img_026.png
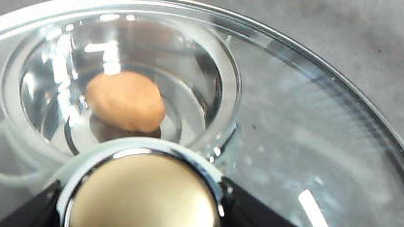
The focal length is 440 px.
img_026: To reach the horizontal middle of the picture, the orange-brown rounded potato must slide right.
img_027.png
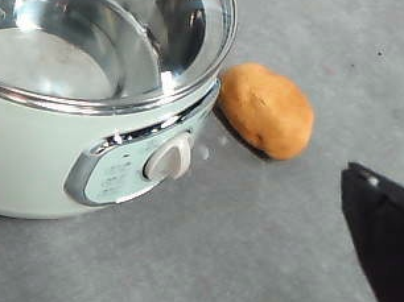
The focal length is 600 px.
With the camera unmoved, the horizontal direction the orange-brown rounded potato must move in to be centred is left.
